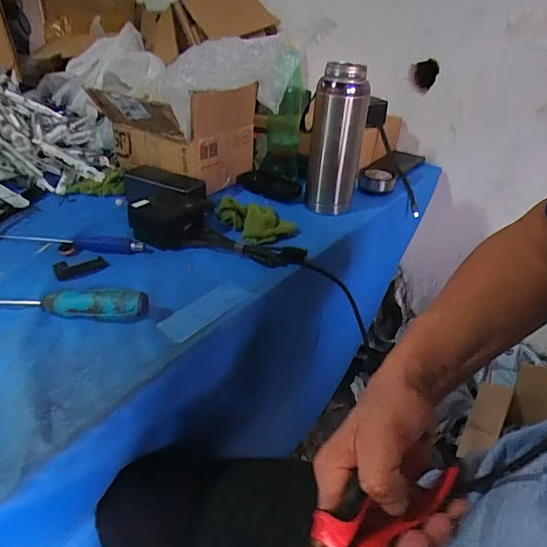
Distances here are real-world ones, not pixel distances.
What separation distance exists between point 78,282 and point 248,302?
0.666 ft

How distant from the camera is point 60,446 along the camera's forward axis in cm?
33.3

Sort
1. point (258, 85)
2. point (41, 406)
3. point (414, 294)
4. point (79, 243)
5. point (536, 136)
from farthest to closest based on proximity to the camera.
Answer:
point (414, 294)
point (536, 136)
point (258, 85)
point (79, 243)
point (41, 406)

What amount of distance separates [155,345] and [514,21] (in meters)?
0.847

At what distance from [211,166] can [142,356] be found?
39.1 centimetres

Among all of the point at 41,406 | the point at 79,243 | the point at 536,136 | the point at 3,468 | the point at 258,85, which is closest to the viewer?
the point at 3,468

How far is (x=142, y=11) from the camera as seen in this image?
1.278 meters

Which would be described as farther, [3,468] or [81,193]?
[81,193]

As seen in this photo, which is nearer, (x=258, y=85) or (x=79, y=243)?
(x=79, y=243)

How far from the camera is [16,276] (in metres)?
0.506

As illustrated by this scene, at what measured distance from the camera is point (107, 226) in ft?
1.994

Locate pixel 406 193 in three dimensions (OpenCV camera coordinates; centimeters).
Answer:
(24.6, -14.9, 79.8)

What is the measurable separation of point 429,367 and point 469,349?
3.9 centimetres

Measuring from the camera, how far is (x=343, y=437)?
28.2 centimetres

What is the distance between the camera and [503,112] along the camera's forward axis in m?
0.817

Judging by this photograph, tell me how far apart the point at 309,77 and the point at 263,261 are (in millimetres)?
658

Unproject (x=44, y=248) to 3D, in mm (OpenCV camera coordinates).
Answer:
(-298, -33, 561)

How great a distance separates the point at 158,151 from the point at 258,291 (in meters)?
0.338

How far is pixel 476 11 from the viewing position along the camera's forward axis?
0.794 metres

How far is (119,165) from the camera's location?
0.787 m

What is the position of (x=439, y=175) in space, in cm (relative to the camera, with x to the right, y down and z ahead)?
(34.2, -20.2, 88.8)

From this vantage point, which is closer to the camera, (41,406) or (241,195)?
(41,406)

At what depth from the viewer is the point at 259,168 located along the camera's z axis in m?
0.787
